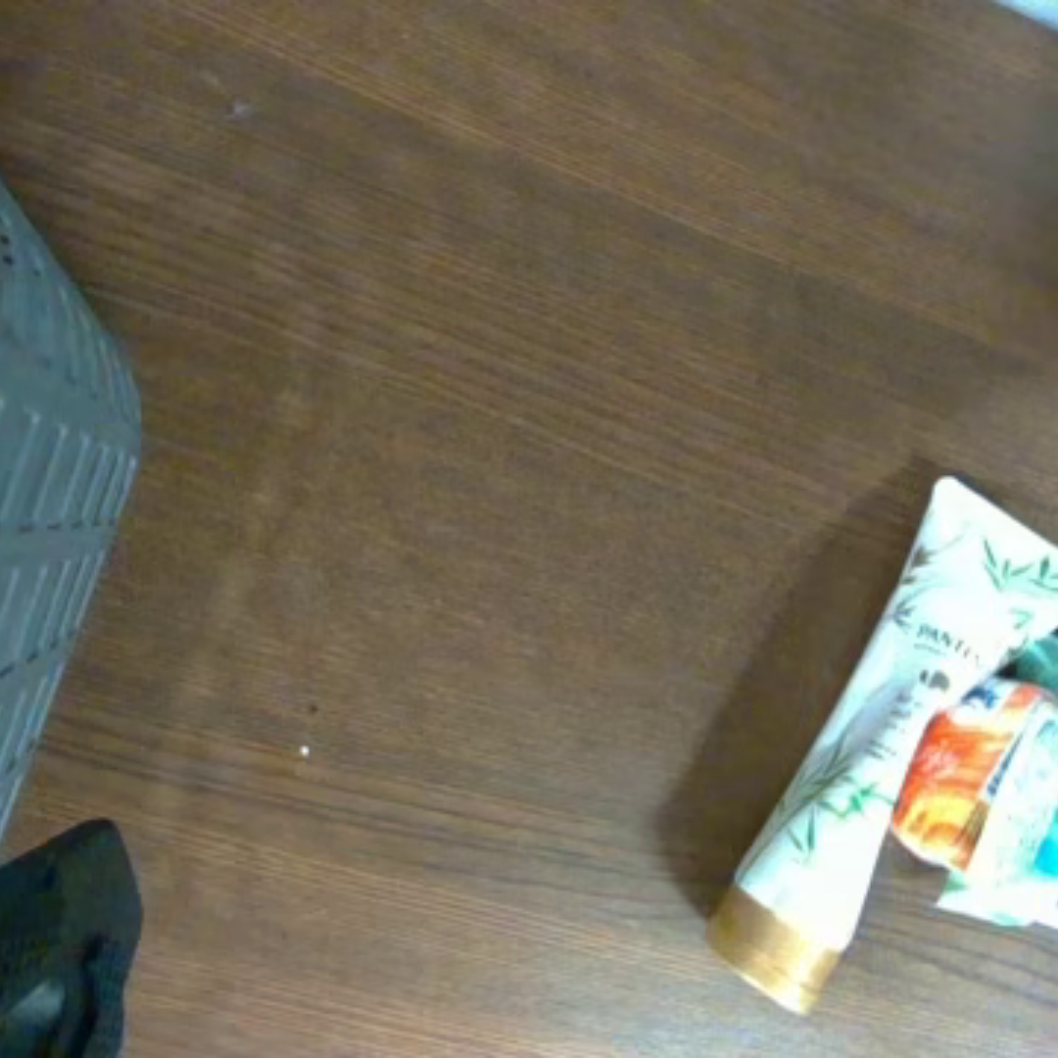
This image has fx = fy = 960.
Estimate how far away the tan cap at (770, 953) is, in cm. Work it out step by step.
Physical span ~ 4.7 cm
Edges: (714, 916), (822, 987)
Span in pixels = sqrt((822 - 714)**2 + (987 - 916)**2) = 129 px
Depth = focal length * physical span / span in pixels = 960 * 4.7 / 129 = 35.0 cm
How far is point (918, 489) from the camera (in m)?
0.414
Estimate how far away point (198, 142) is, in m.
0.356
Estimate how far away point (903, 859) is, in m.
0.410
